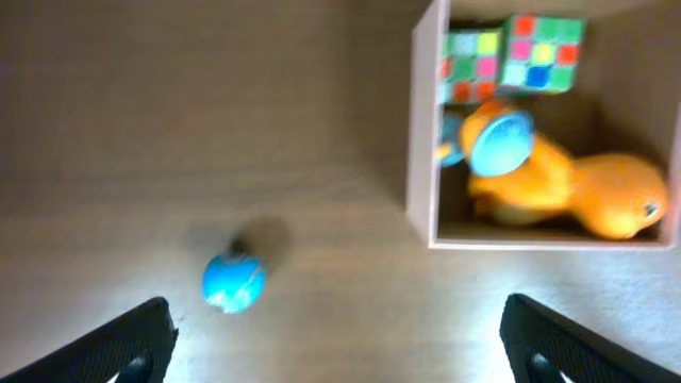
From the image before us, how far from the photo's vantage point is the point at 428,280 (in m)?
0.382

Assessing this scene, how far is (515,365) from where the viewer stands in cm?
9.0

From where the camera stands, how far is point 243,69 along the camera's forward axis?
348 mm

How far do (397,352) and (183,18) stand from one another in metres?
0.425

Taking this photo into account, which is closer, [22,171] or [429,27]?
[429,27]

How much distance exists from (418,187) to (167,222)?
0.270m

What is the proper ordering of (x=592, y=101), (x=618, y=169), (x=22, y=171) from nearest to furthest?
(x=618, y=169), (x=592, y=101), (x=22, y=171)

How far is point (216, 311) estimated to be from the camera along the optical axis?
15.48 inches

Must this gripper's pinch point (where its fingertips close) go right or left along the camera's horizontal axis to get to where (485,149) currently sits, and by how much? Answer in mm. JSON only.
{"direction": "right", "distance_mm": 114}

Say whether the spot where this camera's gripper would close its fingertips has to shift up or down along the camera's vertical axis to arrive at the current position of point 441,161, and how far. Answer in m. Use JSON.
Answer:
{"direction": "up", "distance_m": 0.061}

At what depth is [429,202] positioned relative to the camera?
0.273 m

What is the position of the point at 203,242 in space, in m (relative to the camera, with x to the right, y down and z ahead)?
(-0.152, 0.055, 0.379)

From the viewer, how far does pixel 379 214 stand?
14.58 inches

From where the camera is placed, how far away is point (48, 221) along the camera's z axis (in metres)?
0.378

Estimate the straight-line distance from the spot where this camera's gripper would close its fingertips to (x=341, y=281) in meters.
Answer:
0.296

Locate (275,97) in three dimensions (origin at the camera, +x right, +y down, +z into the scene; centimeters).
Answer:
(-6.8, -9.7, 35.2)

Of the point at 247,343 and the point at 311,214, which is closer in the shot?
the point at 311,214

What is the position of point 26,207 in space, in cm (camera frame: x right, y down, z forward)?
(-34.8, 1.7, 37.6)

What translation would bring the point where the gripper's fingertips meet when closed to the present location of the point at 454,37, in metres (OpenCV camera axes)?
(0.093, -0.161, 0.187)

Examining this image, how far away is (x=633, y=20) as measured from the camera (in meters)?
0.286

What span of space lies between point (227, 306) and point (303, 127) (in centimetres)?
19.4

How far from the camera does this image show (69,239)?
38.1 centimetres

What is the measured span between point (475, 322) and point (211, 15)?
431 millimetres

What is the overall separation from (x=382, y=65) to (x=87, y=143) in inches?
12.58

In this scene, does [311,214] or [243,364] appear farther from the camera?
[243,364]

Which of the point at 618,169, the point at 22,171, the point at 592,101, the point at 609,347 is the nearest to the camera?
the point at 609,347

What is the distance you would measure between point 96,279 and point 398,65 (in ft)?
1.336
